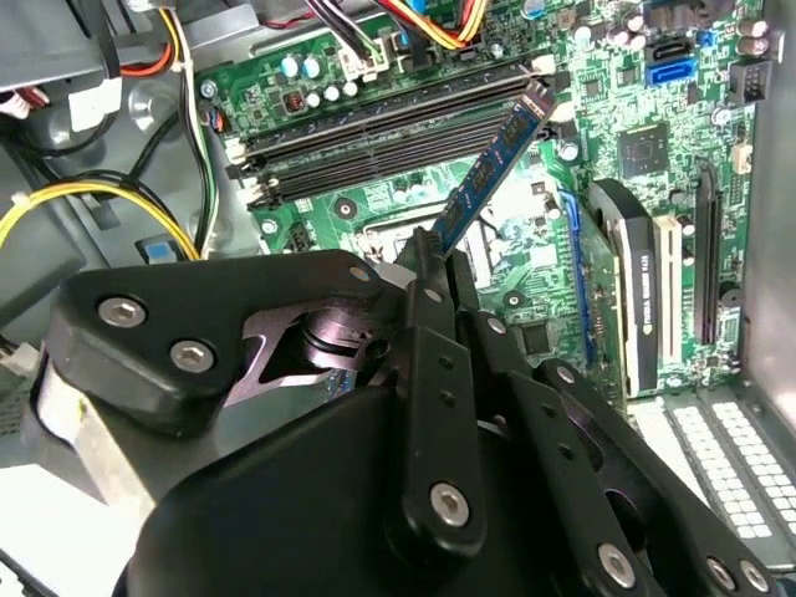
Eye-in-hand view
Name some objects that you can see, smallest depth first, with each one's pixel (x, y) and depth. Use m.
- yellow cable: [472, 24], 0.178 m
- black RAM slot: [450, 98], 0.204 m
- black RAM slot: [708, 204], 0.229 m
- green motherboard: [327, 152], 0.242 m
- yellow cable: [188, 248], 0.254 m

